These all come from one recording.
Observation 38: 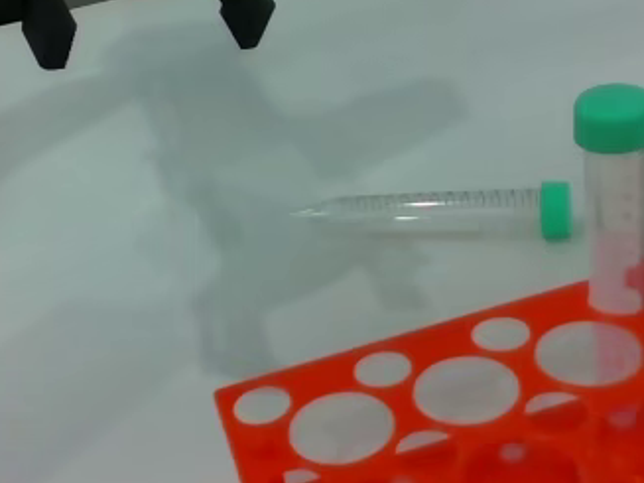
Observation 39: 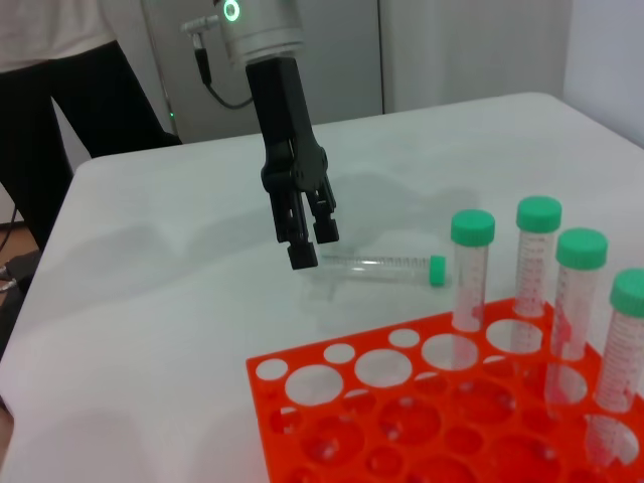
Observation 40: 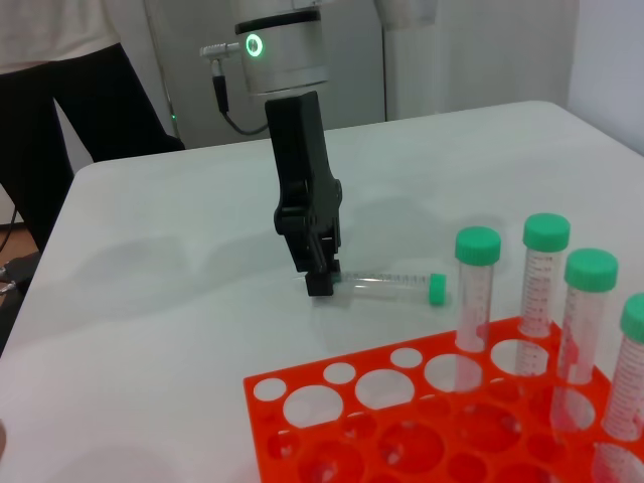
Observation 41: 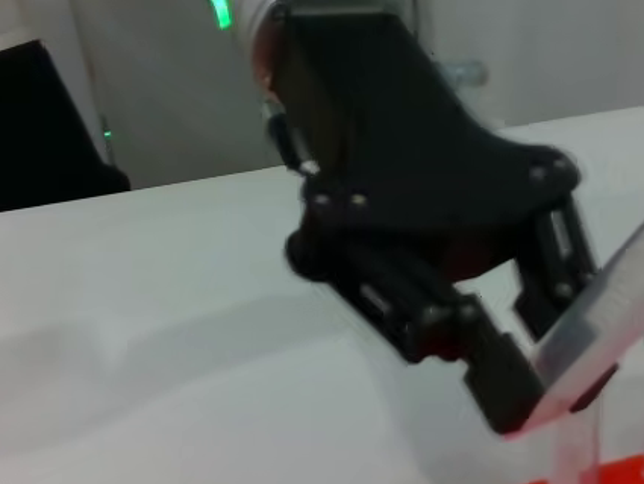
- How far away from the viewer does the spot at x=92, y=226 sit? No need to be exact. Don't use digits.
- Seven hundred thirty-eight millimetres.
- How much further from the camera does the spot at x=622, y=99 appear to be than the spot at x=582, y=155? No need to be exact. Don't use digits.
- Two hundred forty-six millimetres.
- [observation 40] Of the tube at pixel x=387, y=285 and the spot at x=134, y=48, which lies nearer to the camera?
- The tube at pixel x=387, y=285.
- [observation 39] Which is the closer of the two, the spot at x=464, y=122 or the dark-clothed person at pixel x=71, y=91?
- The spot at x=464, y=122.
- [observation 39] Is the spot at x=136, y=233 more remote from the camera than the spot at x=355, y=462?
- Yes.
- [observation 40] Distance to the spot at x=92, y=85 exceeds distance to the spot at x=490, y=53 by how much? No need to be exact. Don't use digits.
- Two hundred forty-one millimetres.
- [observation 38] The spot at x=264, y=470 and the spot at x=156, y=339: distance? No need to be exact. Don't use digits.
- One hundred eighty-six millimetres.
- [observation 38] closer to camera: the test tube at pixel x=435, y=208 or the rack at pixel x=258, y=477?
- The rack.
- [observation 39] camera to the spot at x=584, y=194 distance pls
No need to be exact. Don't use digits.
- Six hundred twenty-six millimetres.
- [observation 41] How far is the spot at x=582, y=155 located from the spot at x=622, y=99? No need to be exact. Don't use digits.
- Two hundred eighty-five millimetres.
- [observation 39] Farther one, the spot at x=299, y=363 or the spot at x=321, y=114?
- The spot at x=321, y=114.
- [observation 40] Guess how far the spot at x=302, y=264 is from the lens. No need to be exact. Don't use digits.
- Four hundred seventy-five millimetres.
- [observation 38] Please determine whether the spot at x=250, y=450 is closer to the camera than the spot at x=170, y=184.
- Yes.
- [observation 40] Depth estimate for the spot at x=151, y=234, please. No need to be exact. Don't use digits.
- Six hundred eight millimetres.
